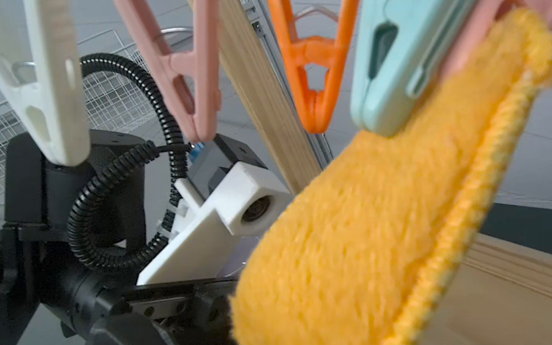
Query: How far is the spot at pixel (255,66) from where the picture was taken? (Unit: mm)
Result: Roughly 443 mm.
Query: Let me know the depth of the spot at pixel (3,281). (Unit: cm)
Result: 20.6 cm from the camera.
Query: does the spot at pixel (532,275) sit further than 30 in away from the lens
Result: nope
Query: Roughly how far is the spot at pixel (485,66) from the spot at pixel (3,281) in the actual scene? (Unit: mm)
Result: About 237 mm.
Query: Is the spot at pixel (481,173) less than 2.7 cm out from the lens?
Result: nope
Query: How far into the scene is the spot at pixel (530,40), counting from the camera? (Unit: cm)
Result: Its depth is about 6.5 cm.
